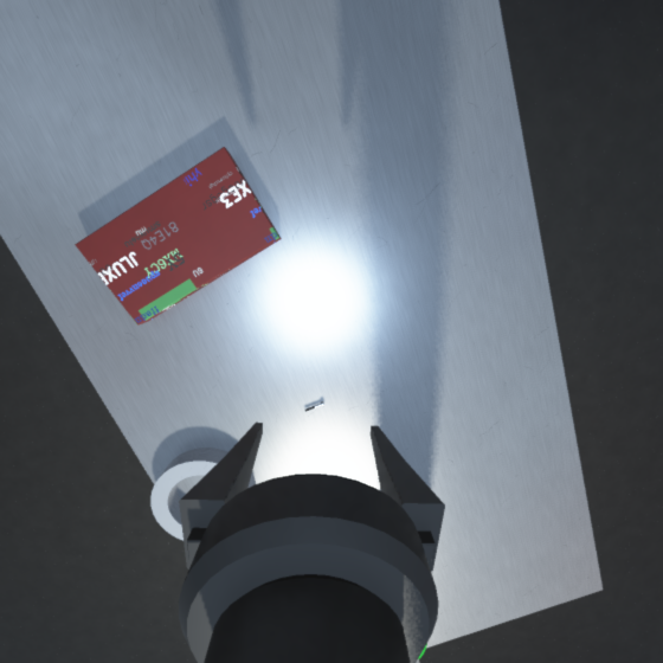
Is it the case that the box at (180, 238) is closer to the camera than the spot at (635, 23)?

Yep

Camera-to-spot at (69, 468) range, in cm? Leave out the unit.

116

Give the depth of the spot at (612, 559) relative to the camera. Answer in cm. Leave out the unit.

143

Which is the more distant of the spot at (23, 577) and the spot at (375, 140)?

spot at (23, 577)

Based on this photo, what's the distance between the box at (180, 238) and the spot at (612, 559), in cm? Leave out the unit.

219

